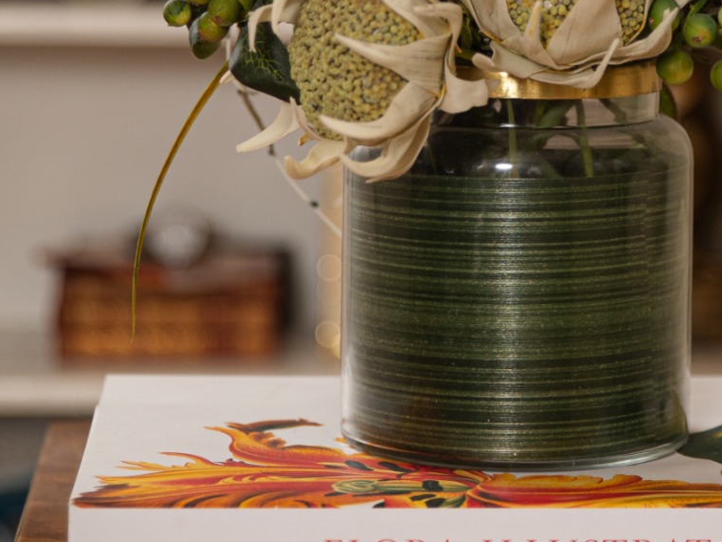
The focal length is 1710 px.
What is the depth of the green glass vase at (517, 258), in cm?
70.7
